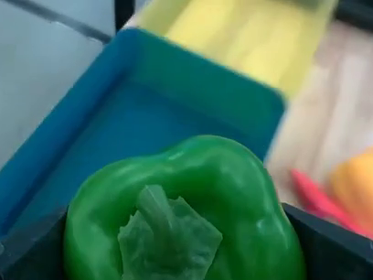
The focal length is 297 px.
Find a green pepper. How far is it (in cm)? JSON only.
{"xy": [184, 247], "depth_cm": 8.1}
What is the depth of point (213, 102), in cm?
33.4
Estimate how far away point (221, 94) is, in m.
0.320
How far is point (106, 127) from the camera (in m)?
0.321
